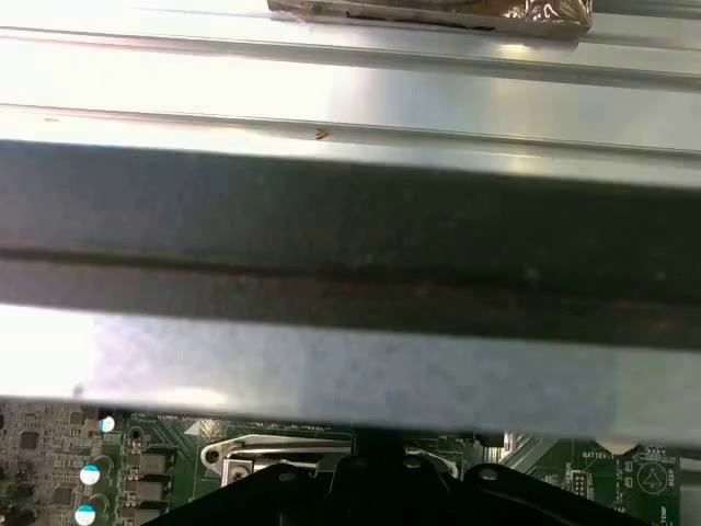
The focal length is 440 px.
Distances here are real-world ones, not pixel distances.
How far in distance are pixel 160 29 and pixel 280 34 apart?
60 millimetres

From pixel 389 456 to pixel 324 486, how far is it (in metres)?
0.022

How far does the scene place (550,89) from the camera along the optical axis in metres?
0.215

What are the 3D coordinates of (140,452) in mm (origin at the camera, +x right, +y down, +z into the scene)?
(-83, 74, 173)

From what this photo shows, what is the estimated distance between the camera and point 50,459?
17.3 cm

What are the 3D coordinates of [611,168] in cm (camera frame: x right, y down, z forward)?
(13.1, -4.9, 21.3)

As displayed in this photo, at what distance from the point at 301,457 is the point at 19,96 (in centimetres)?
21.7

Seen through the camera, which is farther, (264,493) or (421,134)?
(421,134)

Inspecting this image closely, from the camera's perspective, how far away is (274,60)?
215 millimetres

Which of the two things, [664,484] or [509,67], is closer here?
[664,484]

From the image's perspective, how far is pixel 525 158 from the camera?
0.213 meters

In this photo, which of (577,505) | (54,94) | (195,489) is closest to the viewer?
(577,505)

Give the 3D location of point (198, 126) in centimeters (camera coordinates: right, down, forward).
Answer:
(-7.3, -6.9, 21.2)

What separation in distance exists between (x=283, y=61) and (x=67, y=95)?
0.351 feet

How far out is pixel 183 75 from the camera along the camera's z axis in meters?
0.213

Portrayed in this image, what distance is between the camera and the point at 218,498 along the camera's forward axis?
94mm

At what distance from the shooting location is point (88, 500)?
0.170m

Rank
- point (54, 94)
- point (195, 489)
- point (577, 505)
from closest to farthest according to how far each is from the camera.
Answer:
point (577, 505), point (195, 489), point (54, 94)

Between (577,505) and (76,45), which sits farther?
(76,45)

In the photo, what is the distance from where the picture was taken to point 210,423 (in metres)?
0.175

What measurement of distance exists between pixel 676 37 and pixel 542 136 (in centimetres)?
8.7

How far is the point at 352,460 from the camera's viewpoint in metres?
0.117

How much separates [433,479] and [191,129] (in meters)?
0.187
